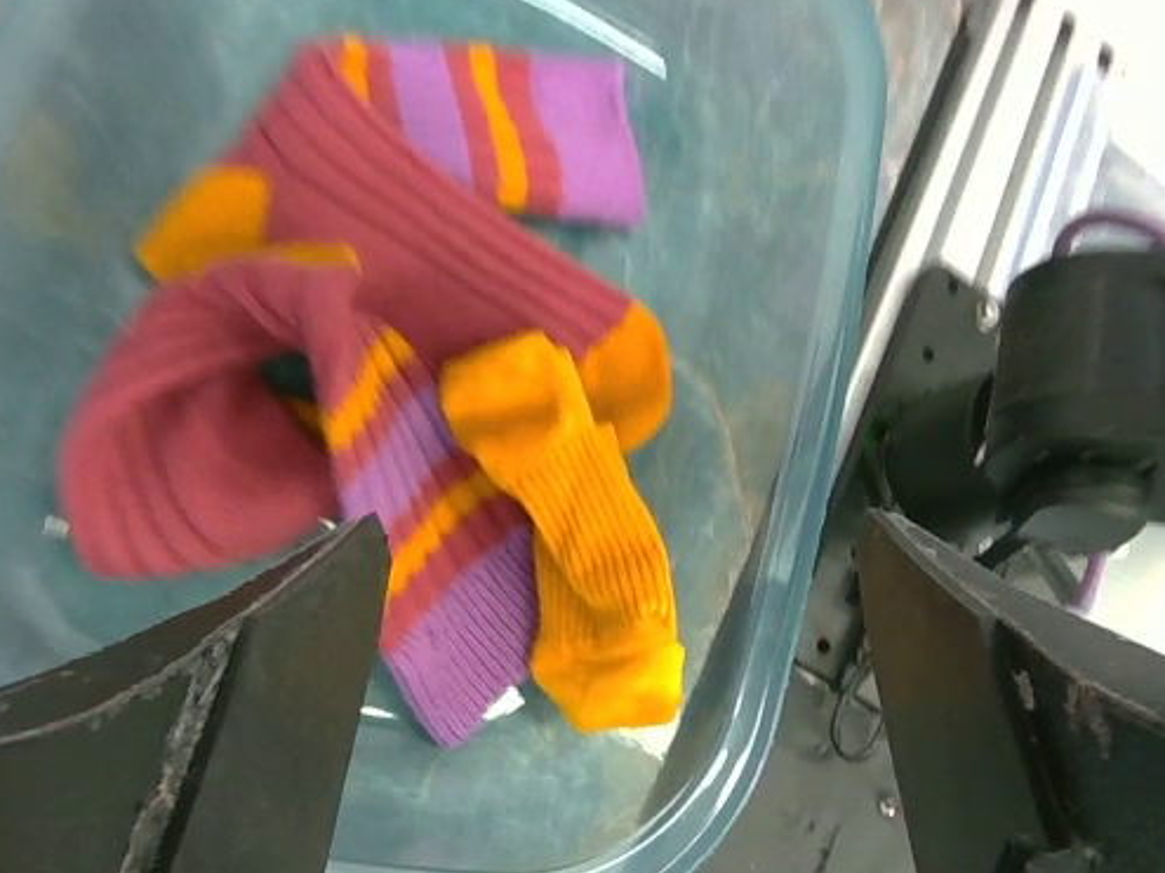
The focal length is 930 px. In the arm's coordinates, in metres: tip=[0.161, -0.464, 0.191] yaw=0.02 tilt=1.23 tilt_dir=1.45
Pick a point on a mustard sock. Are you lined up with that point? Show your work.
Mustard sock: pixel (606, 657)
Where the gripper would land if it went straight down: (444, 634)
Offset right in the image ~ 0.042 m
Offset up in the image ~ -0.008 m
Image right, in the arm's axes = (cos(yaw), sin(yaw)) = (cos(0.02), sin(0.02)) = (1.000, 0.020)
Image up, in the arm's axes = (-sin(yaw), cos(yaw)) = (-0.020, 1.000)
Move = offset right * image right + offset up * image up = 0.042 * (1.000, 0.020) + (-0.008) * (-0.020, 1.000) = (0.042, -0.007) m
New position = tip + move = (0.161, -0.464) + (0.042, -0.007) = (0.203, -0.471) m
Distance to move = sqrt(0.042**2 + (-0.007)**2) = 0.043 m
Lined up (within 0.02 m)? 0.043 >= 0.02, so no
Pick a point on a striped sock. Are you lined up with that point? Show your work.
Striped sock: pixel (191, 469)
Where the gripper would land if it went straight down: (444, 634)
Offset right in the image ~ -0.078 m
Offset up in the image ~ 0.043 m
Image right, in the arm's axes = (cos(yaw), sin(yaw)) = (cos(0.02), sin(0.02)) = (1.000, 0.020)
Image up, in the arm's axes = (-sin(yaw), cos(yaw)) = (-0.020, 1.000)
Move = offset right * image right + offset up * image up = -0.078 * (1.000, 0.020) + 0.043 * (-0.020, 1.000) = (-0.079, 0.041) m
New position = tip + move = (0.161, -0.464) + (-0.079, 0.041) = (0.082, -0.423) m
Distance to move = sqrt((-0.079)**2 + 0.041**2) = 0.089 m
Lined up (within 0.02 m)? 0.089 >= 0.02, so no
